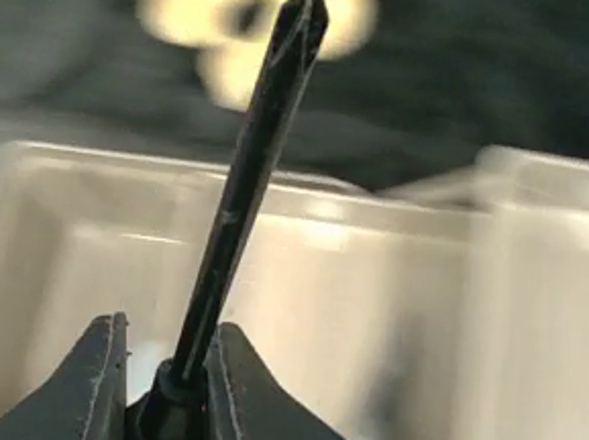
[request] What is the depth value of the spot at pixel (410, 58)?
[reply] Roughly 375 mm.
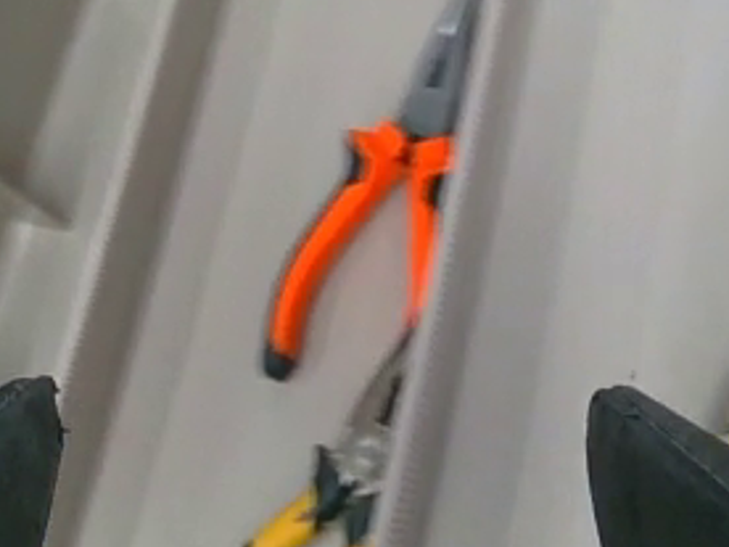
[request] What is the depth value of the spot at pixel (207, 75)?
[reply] Roughly 390 mm.
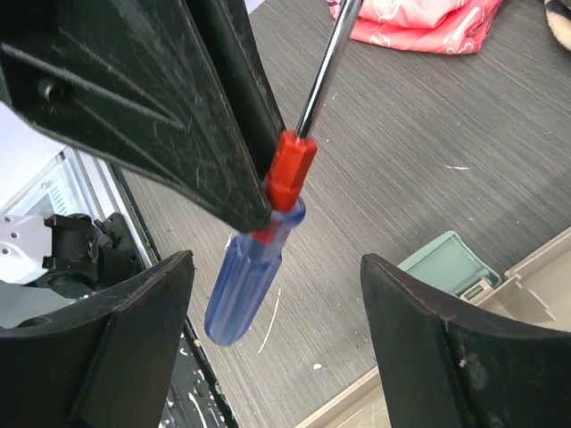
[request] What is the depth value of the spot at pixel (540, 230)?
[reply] Roughly 343 mm.
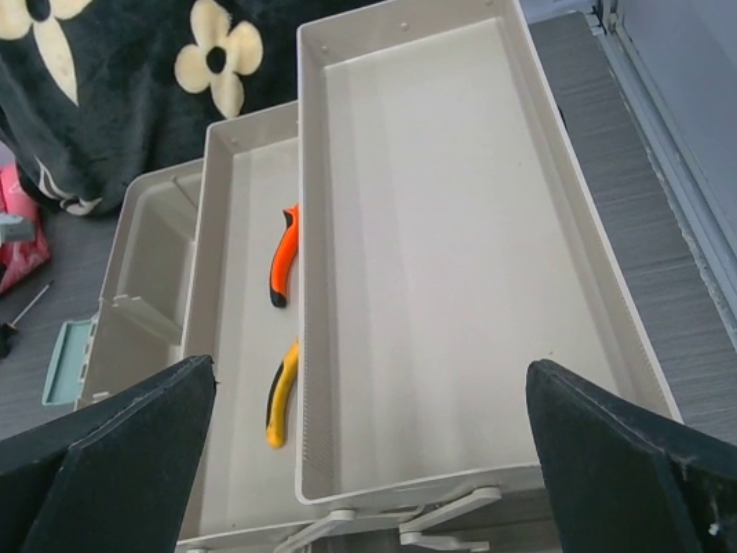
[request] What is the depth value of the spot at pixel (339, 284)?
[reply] Roughly 348 mm.
